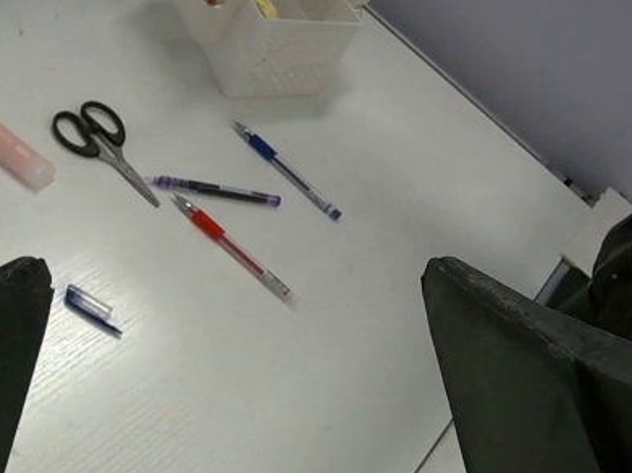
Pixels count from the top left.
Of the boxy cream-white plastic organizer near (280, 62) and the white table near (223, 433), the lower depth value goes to the white table.
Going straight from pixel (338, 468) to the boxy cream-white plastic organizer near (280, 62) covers 369 mm.
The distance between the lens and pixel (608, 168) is 831 mm.
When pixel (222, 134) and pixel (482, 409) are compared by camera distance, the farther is pixel (222, 134).
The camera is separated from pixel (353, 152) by 663 mm.
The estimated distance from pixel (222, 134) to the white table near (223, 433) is 281 mm.
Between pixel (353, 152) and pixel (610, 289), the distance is 270 mm.
